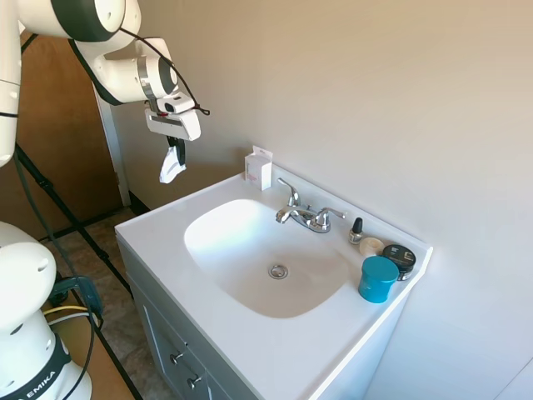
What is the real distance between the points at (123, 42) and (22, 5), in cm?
21.8
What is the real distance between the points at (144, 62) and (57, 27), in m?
0.38
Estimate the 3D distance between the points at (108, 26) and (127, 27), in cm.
16.5
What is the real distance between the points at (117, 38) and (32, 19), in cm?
19.1
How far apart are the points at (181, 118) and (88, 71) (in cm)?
23.8
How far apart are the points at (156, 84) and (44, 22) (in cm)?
37.5
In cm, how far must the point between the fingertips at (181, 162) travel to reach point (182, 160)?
1.5
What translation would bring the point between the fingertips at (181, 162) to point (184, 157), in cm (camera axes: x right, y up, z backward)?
1.1, 1.4, 1.1
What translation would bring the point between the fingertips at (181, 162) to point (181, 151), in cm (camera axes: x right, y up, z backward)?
0.6, 3.1, 3.4
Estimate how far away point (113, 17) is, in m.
0.39
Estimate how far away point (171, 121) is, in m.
0.89
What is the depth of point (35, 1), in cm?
34.7
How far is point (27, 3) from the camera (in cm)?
34.9
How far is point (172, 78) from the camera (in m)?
0.77
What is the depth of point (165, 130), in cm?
92.8
